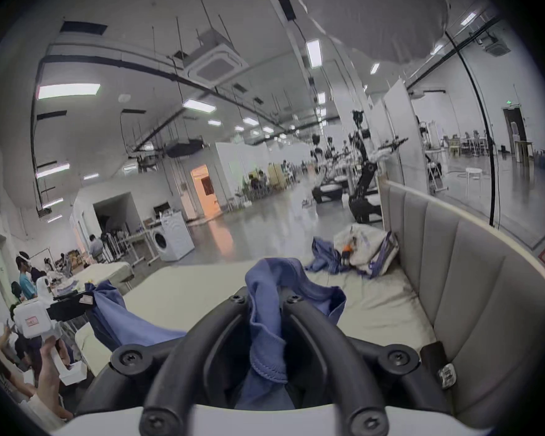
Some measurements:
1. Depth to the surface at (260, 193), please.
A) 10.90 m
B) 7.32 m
B
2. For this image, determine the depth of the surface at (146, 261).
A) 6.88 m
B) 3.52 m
B
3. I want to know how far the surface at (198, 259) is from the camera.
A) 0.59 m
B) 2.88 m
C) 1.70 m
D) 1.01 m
B
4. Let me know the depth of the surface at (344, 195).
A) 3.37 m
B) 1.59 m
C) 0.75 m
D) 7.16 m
A
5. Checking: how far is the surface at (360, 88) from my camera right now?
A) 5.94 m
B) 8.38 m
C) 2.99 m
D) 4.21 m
D
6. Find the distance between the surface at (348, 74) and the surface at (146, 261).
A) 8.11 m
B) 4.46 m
A
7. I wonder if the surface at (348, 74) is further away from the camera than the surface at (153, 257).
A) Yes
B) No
A
